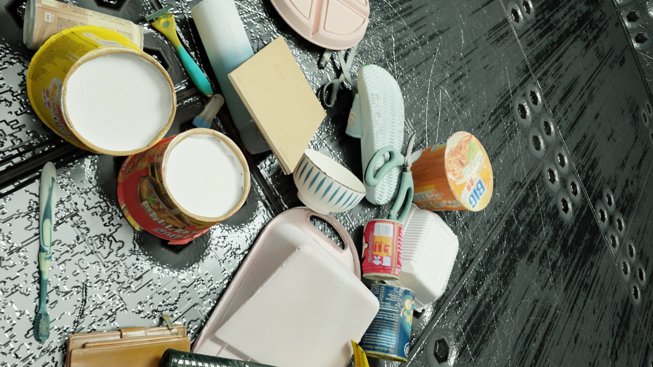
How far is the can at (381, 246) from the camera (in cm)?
78.2
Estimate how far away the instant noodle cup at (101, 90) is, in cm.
49.7
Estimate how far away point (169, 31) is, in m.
0.621
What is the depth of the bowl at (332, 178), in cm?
71.3
